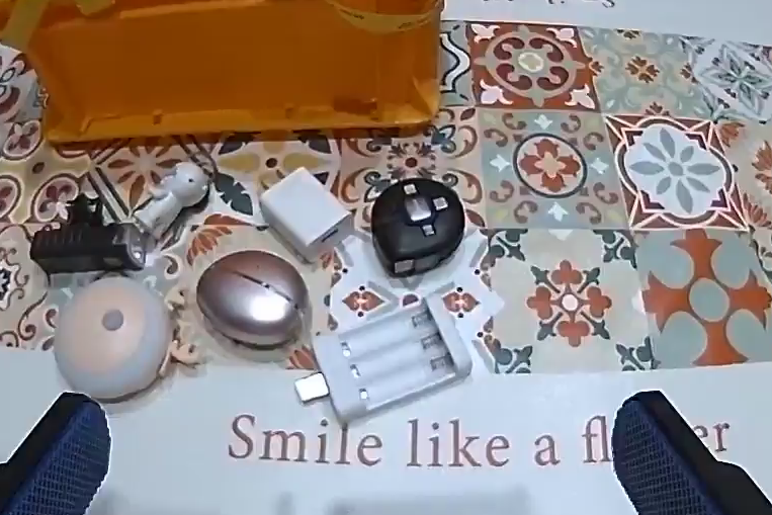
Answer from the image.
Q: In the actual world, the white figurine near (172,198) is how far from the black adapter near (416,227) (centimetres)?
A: The white figurine near (172,198) and the black adapter near (416,227) are 14.9 centimetres apart.
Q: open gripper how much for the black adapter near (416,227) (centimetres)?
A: The true width of the black adapter near (416,227) is 5.4 centimetres.
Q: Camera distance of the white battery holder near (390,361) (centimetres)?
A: The estimated depth of the white battery holder near (390,361) from the camera is 32.7 centimetres.
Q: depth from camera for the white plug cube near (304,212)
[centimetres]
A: In camera coordinates, the white plug cube near (304,212) has a depth of 36.2 centimetres.
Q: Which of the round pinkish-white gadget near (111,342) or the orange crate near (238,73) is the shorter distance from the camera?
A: Of the round pinkish-white gadget near (111,342) and the orange crate near (238,73), the one in front from the camera's view is the round pinkish-white gadget.
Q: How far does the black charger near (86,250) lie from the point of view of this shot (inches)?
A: The distance from the camera to the black charger near (86,250) is 13.8 inches.
